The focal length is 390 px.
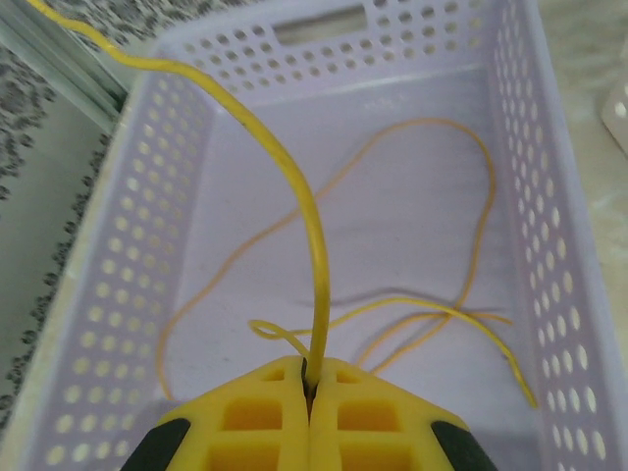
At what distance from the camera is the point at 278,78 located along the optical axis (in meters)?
0.32

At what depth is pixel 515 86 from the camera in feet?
0.72

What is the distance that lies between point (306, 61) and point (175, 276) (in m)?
0.19

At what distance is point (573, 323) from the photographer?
0.504 ft

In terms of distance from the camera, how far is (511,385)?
0.660ft

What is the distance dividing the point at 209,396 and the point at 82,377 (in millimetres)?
185

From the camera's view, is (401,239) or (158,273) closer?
(401,239)

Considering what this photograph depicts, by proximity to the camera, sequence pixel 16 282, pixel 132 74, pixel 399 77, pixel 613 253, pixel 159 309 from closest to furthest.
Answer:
pixel 613 253
pixel 159 309
pixel 399 77
pixel 16 282
pixel 132 74

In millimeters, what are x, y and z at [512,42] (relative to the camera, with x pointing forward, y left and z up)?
(220, -118, 113)

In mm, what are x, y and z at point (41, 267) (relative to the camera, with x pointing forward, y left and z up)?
(388, 270, -29)

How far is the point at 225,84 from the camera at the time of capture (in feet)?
1.08

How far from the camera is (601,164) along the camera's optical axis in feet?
0.77

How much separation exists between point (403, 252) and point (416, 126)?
3.93 inches

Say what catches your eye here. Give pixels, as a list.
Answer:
- thin yellow wire (295, 187)

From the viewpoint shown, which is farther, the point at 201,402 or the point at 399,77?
the point at 399,77

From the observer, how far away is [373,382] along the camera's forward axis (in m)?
0.08

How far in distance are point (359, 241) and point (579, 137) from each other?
0.16 m

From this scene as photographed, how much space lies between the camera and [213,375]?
256 millimetres
